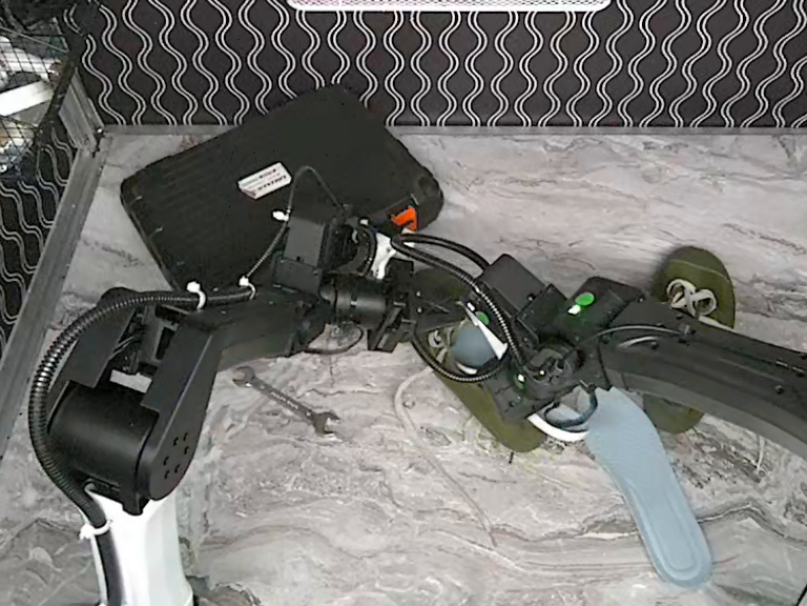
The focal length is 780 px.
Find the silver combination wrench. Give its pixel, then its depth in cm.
(321, 418), 92.7 cm
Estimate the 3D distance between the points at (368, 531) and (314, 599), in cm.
8.6
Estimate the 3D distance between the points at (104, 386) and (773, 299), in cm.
85.1
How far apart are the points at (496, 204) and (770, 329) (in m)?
0.402
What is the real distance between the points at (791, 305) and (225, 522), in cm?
75.8
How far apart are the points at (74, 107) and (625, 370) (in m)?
0.969
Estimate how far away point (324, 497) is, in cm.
87.8
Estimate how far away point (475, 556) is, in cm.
84.1
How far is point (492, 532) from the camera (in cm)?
85.7
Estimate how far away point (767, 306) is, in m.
1.033
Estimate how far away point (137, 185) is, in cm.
106.5
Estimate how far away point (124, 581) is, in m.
0.588
